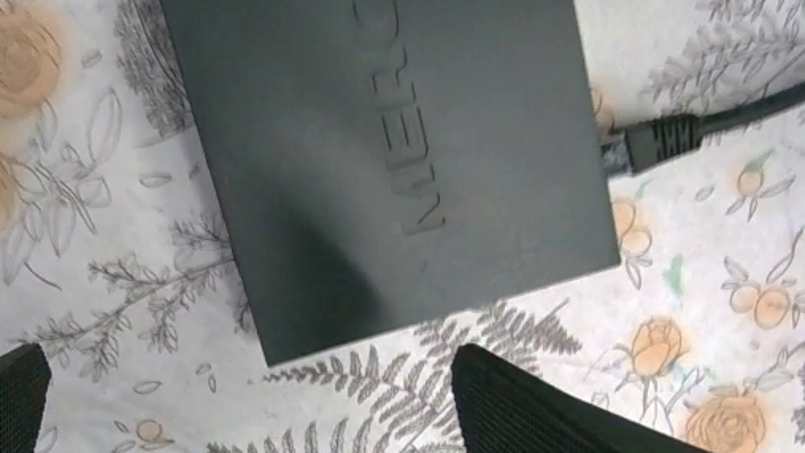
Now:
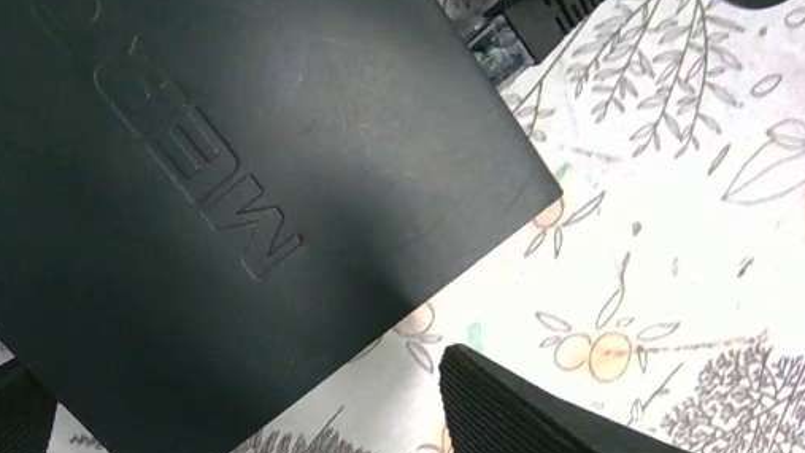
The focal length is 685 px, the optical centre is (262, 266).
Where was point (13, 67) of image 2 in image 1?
out of view
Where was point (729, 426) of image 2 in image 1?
out of view
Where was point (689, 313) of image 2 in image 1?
out of view
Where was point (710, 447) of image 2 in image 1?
out of view
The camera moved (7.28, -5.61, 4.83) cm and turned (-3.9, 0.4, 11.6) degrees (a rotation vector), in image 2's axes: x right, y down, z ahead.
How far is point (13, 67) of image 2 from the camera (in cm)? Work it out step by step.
Match in image 1: out of view, so can't triangulate
Depth ≈ 11.2 cm
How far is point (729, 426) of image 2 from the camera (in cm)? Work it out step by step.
Match in image 1: out of view, so can't triangulate
Depth ≈ 17.5 cm
